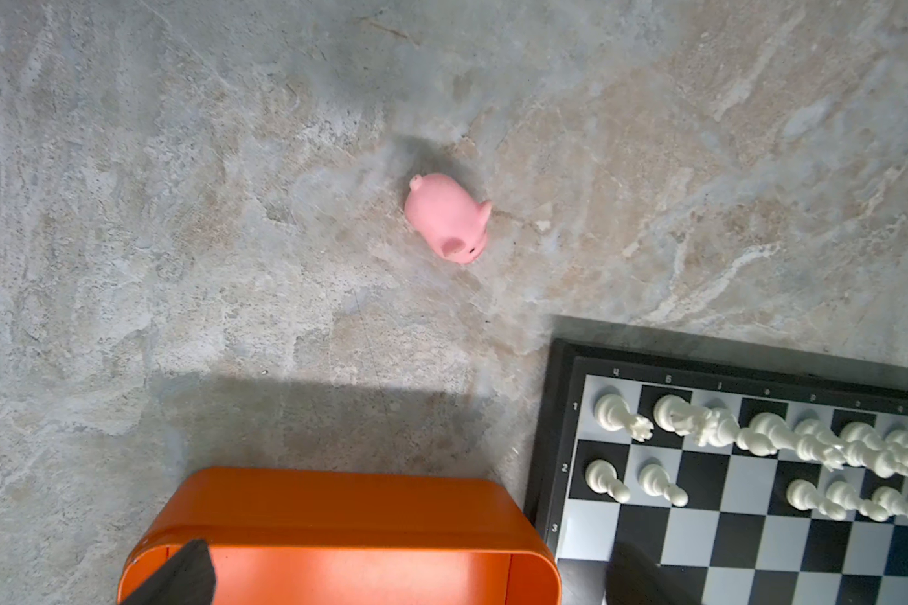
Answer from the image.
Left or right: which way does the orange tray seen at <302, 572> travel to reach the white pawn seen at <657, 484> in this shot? right
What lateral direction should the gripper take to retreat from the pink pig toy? left
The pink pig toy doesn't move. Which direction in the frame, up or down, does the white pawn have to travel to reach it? up
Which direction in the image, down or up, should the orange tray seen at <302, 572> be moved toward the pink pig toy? up
